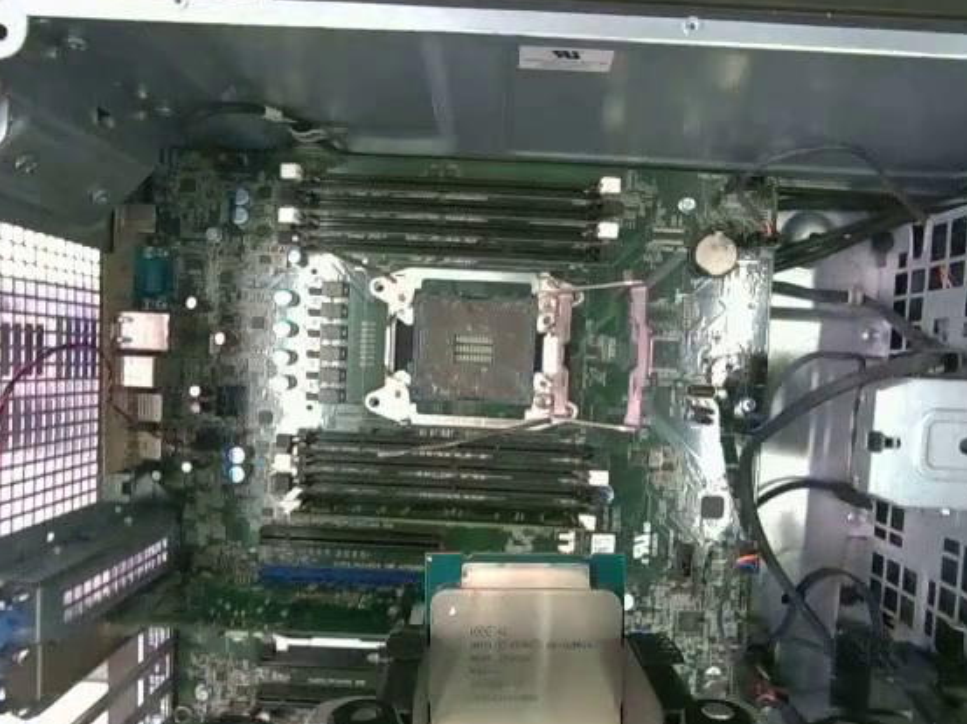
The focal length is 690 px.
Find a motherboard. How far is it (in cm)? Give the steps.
Location: (392, 359)
Edges: (121, 434), (719, 442)
Size in pixels = √((719 - 121)² + (442 - 434)²) = 598 px
Actual size ≈ 28.9 cm
Distance from the camera = focal length × actual size / size in pixels = 690 × 28.9 / 598 = 33.3 cm
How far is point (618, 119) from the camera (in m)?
0.278
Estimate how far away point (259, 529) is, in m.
0.345
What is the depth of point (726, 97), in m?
0.245
